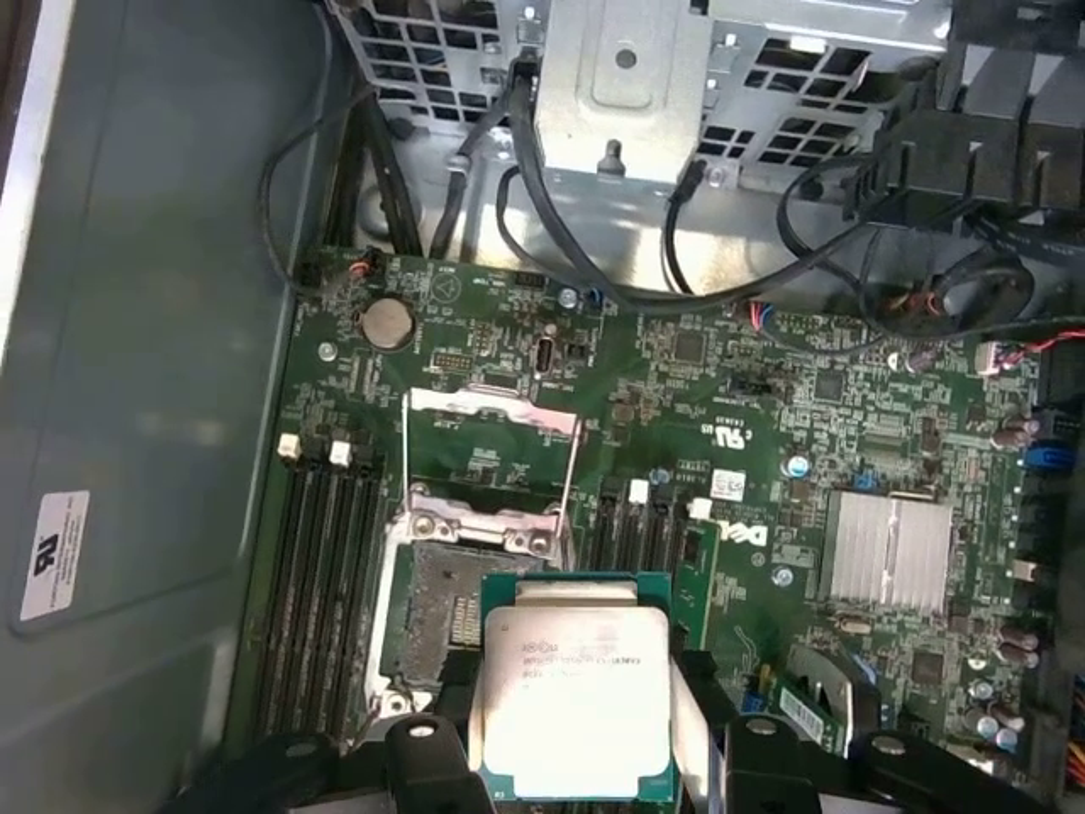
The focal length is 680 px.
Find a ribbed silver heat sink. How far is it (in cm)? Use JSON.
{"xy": [885, 551], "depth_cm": 25.6}
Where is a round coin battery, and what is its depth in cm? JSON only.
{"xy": [390, 319], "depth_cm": 27.1}
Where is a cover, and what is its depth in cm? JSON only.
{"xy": [494, 448], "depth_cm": 27.3}
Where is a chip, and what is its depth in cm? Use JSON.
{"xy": [570, 694], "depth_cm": 15.3}
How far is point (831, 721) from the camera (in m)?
0.201
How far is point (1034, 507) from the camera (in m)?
0.265
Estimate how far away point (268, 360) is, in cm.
26.6
